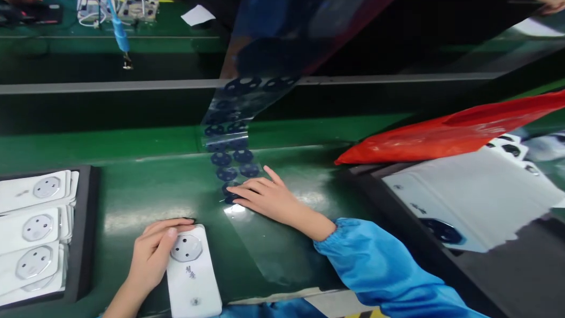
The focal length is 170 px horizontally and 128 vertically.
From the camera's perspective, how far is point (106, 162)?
270mm

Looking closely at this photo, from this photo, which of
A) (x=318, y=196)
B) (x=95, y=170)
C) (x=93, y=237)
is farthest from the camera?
(x=318, y=196)

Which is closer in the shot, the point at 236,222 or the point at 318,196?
the point at 236,222

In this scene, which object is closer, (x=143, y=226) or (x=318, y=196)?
(x=143, y=226)

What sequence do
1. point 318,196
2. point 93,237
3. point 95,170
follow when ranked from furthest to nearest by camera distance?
point 318,196 → point 95,170 → point 93,237

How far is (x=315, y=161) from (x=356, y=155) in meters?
0.083

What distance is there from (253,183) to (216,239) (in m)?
0.162

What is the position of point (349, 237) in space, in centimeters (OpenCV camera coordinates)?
(10.0, 17.3, 34.2)

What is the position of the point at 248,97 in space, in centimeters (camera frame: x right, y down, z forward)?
(-5.1, -12.2, 25.9)

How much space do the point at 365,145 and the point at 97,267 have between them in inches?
23.33

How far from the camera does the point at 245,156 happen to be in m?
0.421

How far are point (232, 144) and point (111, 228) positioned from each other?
0.355 m

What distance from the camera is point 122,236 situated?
9.08 inches

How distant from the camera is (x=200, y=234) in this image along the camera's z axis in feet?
0.875

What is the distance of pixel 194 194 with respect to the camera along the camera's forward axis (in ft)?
1.064

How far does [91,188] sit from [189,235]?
234 mm

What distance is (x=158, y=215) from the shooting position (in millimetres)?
276

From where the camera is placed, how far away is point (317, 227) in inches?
13.44

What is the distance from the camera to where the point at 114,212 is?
0.238 m

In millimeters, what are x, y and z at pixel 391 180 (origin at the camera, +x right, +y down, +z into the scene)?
(198, 59, 448)

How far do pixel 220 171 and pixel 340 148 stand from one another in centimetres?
34.6

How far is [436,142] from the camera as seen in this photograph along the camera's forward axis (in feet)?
1.503
